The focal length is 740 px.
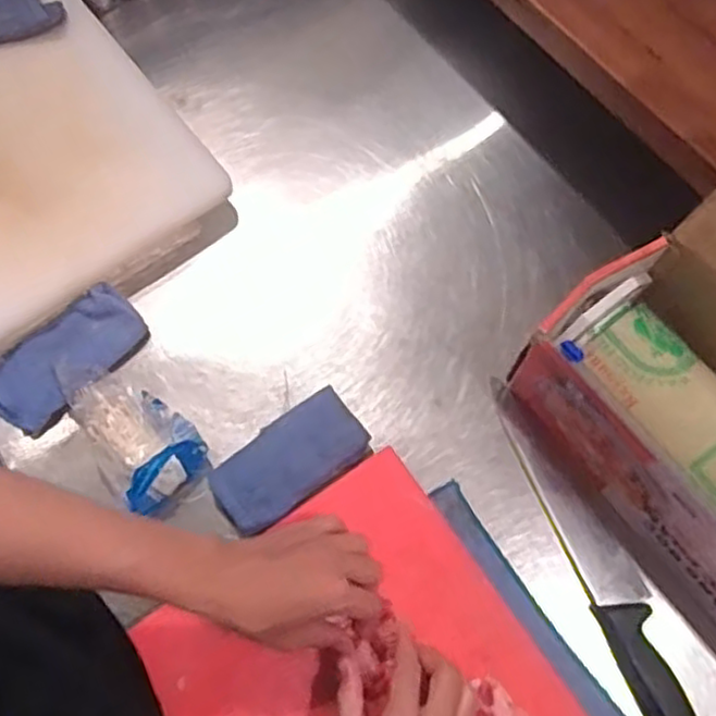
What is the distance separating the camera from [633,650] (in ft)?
2.116

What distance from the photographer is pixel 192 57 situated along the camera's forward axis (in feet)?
2.802

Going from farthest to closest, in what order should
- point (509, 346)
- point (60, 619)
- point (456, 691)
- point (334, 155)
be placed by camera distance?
point (334, 155), point (509, 346), point (456, 691), point (60, 619)

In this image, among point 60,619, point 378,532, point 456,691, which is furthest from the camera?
point 378,532

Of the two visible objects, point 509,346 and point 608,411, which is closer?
point 608,411

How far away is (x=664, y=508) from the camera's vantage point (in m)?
0.594

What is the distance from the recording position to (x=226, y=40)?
86.2cm

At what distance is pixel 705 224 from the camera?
590mm

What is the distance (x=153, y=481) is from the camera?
662 mm

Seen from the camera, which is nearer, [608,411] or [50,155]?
[608,411]

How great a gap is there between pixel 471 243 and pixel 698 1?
12.01 inches

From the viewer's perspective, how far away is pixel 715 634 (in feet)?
2.132

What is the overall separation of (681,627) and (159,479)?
0.457 meters

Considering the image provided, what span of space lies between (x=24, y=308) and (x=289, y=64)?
40.8 centimetres

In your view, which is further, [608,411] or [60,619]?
[608,411]

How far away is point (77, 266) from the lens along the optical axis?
724mm

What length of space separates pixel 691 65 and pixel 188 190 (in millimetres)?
499

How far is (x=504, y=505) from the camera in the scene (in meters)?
0.684

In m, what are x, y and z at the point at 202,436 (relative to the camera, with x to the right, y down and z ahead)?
(-0.145, 0.069, 0.691)

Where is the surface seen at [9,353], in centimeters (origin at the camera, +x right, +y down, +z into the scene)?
(-34.1, -0.8, 70.9)

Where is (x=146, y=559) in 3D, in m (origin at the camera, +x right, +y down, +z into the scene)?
(-0.147, 0.136, 0.520)

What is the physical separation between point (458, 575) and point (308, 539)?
140 millimetres

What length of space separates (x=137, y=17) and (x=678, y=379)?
0.740 metres
